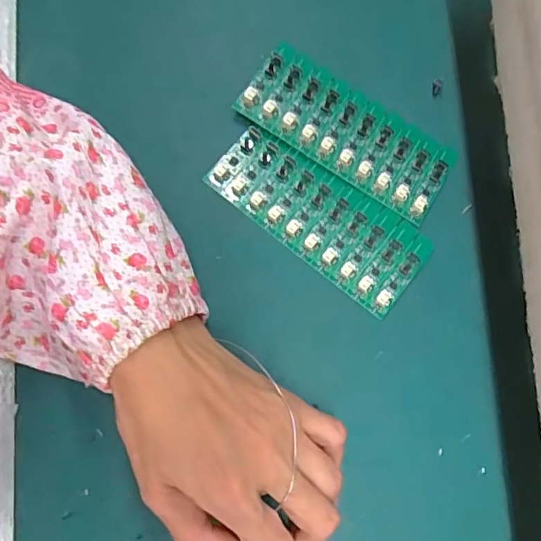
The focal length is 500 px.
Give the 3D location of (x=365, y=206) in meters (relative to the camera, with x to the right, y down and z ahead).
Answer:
(0.062, -0.039, 0.322)

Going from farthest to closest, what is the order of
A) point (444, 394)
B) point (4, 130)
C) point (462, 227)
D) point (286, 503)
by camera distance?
point (462, 227) > point (444, 394) > point (4, 130) > point (286, 503)

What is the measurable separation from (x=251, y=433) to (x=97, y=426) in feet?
0.334

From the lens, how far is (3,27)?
34.5 centimetres

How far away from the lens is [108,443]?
27.4cm

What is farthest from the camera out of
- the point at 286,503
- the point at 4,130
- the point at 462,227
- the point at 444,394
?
the point at 462,227

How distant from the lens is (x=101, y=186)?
0.845ft

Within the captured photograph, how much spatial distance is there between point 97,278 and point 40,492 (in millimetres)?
127

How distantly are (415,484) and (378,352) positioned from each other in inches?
3.21

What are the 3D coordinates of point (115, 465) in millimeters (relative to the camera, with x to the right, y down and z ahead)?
(-84, 107, 271)

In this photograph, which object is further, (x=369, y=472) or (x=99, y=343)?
(x=369, y=472)

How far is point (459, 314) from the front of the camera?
1.006 feet

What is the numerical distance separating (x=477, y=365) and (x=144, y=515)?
0.212 meters

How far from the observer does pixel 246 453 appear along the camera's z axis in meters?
0.215

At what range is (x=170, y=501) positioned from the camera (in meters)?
0.222

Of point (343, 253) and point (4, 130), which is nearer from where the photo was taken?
point (4, 130)

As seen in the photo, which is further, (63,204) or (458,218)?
(458,218)

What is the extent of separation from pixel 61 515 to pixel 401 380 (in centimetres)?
20.2

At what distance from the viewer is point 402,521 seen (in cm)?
27.4

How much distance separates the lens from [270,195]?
321 millimetres

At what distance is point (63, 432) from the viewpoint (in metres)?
0.274

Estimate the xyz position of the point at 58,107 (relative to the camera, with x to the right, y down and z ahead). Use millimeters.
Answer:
(-115, -87, 302)

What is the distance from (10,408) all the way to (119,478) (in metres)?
0.068
